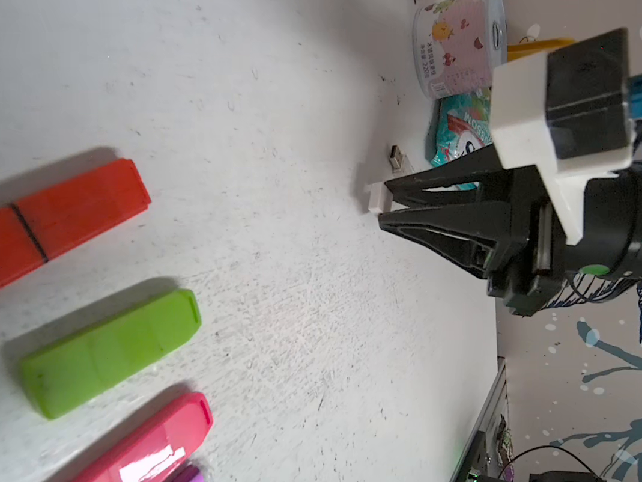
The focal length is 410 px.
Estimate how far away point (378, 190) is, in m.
0.259
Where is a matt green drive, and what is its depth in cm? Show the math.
Location: (71, 370)
Endpoints: (100, 323), (127, 377)
Size in the image = sqrt((127 - 100)^2 + (377 - 323)^2) = 60 px
Real size ≈ 1.8 cm
Distance = focal length * real size / size in the image = 410 * 1.8 / 60 = 12.3 cm
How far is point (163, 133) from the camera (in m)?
0.149
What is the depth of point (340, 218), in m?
0.256
